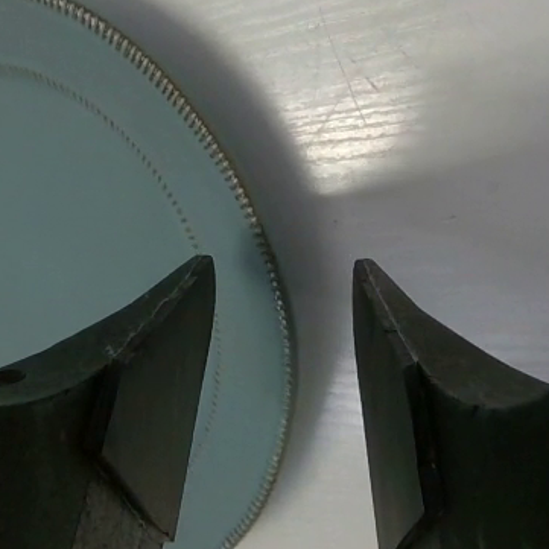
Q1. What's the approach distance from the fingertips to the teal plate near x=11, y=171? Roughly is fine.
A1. 5 cm

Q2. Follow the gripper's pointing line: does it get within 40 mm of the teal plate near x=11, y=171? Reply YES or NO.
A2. NO

